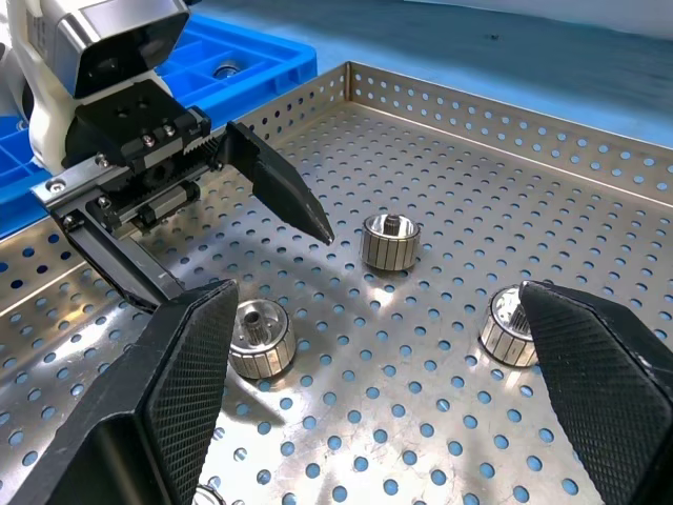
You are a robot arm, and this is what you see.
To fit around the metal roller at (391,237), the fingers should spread 3.2cm.
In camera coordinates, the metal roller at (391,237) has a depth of 23.7cm.
